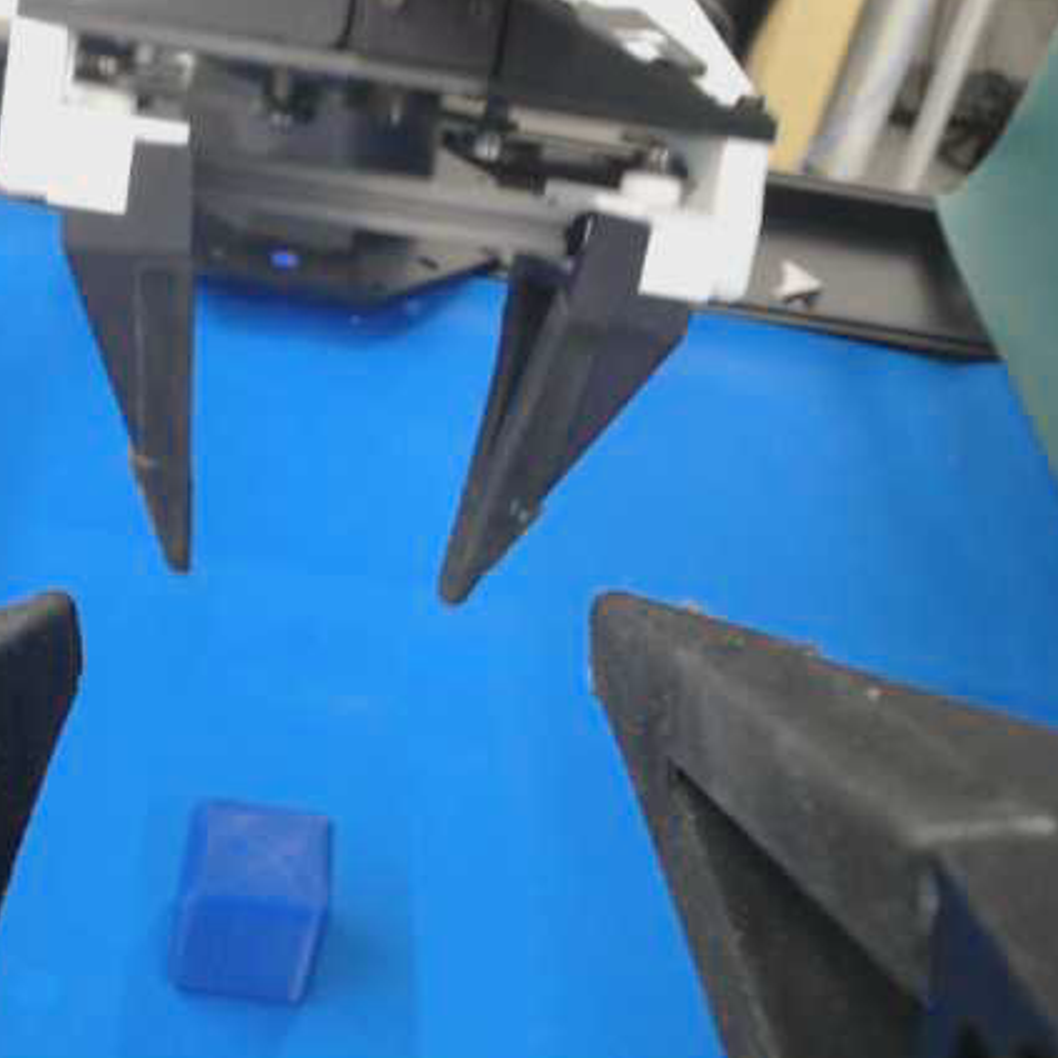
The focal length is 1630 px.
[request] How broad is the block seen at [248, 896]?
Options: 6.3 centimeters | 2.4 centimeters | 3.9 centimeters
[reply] 3.9 centimeters
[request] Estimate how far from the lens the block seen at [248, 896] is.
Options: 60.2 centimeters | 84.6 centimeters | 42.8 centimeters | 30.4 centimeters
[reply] 42.8 centimeters
